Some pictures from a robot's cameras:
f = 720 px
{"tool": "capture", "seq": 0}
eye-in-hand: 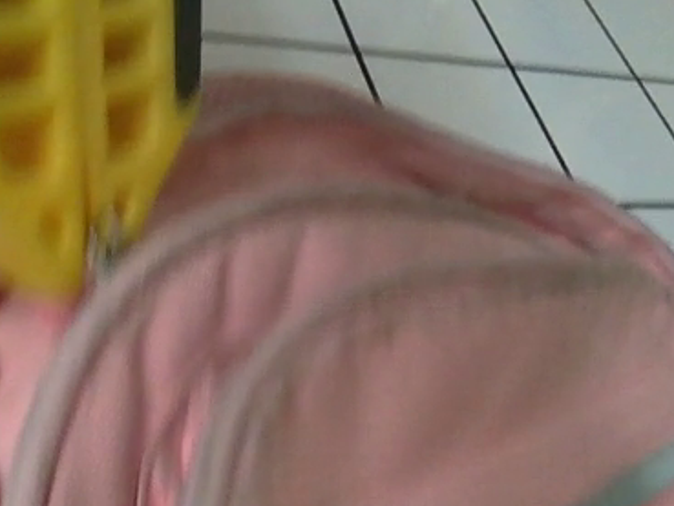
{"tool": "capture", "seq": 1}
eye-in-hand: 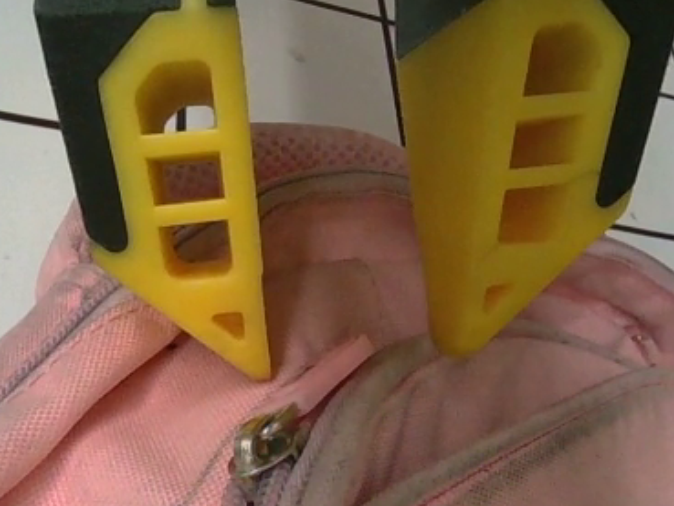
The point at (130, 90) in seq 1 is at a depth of 9.8 centimeters.
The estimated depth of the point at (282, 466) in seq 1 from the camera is 9.9 centimeters.
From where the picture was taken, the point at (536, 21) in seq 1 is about 10.5 centimeters away.
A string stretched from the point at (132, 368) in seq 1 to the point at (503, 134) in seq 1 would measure 7.0 centimeters.
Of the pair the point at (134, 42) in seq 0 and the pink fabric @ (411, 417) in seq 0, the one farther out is the pink fabric @ (411, 417) in seq 0.
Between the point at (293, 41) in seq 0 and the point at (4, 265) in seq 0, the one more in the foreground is the point at (4, 265) in seq 0.
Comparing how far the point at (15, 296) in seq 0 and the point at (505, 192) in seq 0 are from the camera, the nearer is the point at (15, 296) in seq 0.
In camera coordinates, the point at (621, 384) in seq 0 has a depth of 22.7 centimeters.
